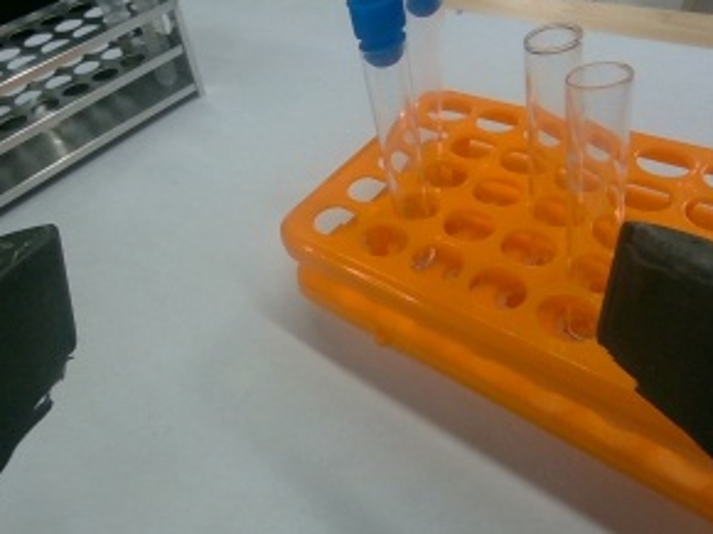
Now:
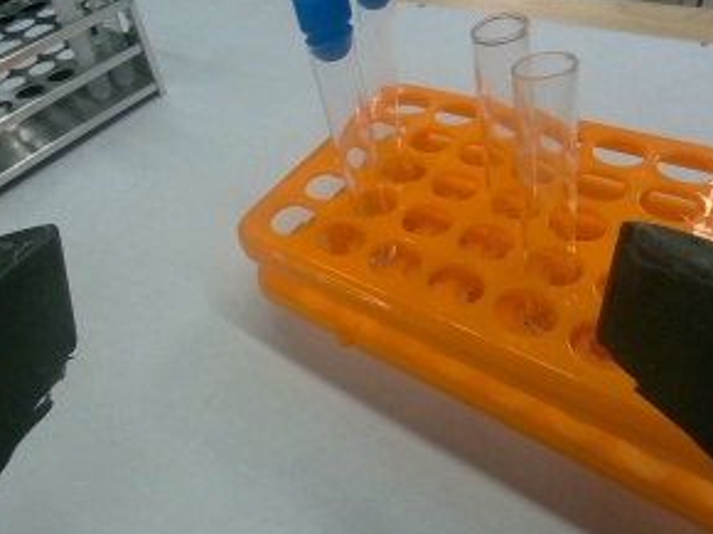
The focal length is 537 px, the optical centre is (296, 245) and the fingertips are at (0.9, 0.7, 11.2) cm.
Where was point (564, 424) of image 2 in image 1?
[602, 429]
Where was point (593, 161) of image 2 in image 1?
[637, 170]
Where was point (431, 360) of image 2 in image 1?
[469, 362]
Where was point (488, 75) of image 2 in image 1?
[538, 83]
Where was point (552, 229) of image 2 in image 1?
[595, 237]
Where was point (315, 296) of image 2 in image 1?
[355, 296]
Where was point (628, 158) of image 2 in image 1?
[672, 168]
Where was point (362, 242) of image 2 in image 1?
[403, 244]
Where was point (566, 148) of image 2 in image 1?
[614, 158]
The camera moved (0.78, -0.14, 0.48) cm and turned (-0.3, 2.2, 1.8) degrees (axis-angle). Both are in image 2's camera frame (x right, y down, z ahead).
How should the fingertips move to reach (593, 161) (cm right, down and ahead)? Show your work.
In image 1: (637, 170)
Lens distortion: small
With the camera's turn undone = (637, 170) rotated by (0.3, -2.2, -1.8) degrees = (607, 159)
Disparity in x = 607 - 593 = 14 px
Pixels from centre = 607 - 296 = 311 px
Depth = (focal length · move right - pixels from centre · move ahead) / disparity = (537 · 0.78 - 311 · 0.48) / 14 = (418.86 - 149.28) / 14 = 269.58 / 14 = 19.3 cm
Right of the camera = (x - centre x) · depth / focal length = (593 - 296) · 19.3 / 537 = 10.7 cm
Down from the camera = (y - centre y) · depth / focal length = (161 - 245) · 19.3 / 537 = -3.0 cm
Offset = (right, down, depth) - fingertips = (10.7, -3.0, 19.3) - (0.9, 0.7, 11.2) = (9.8, -3.7, 8.1) cm
Would the fingertips close on that exact spot? no
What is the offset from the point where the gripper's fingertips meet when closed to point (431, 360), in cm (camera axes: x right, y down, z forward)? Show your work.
In image 1: (469, 362)
Lens distortion: small
With the camera's turn undone = (469, 362) rotated by (0.3, -2.2, -1.8) degrees = (450, 353)
Disparity in x = 450 - 431 = 19 px
Pixels from centre = 450 - 296 = 154 px
Depth = (focal length · move right - pixels from centre · move ahead) / disparity = (537 · 0.78 - 154 · 0.48) / 19 = (418.86 - 73.92) / 19 = 344.94 / 19 = 18.2 cm
Right of the camera = (x - centre x) · depth / focal length = (431 - 296) · 18.2 / 537 = 4.6 cm
Down from the camera = (y - centre y) · depth / focal length = (360 - 245) · 18.2 / 537 = 3.9 cm
Offset = (right, down, depth) - fingertips = (4.6, 3.9, 18.2) - (0.9, 0.7, 11.2) = (3.7, 3.2, 7.0) cm
Would the fingertips close on that exact spot? no
